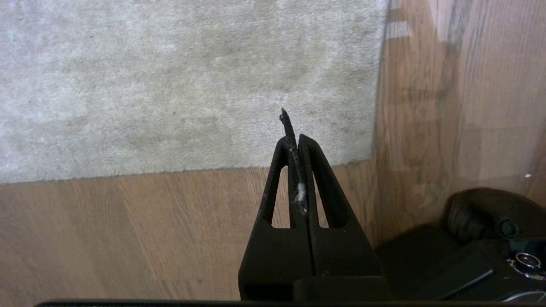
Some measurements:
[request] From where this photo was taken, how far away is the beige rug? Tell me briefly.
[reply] About 45.1 cm from the camera.
